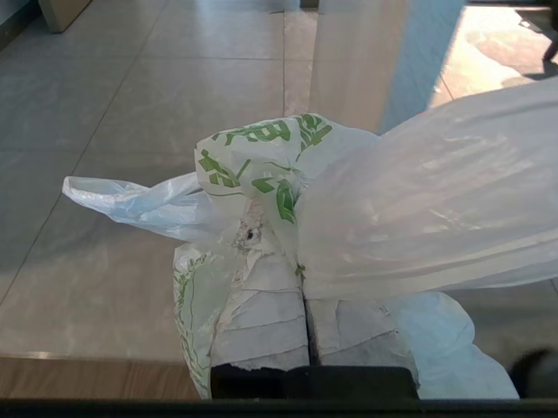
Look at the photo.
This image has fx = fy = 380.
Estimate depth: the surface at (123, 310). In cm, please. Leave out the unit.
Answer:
78
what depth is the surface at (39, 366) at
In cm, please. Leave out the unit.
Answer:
69
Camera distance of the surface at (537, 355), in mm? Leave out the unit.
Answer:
730
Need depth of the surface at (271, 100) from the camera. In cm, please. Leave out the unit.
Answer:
133
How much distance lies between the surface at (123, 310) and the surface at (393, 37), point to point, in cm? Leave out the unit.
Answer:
73
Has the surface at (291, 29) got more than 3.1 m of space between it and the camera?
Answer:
no
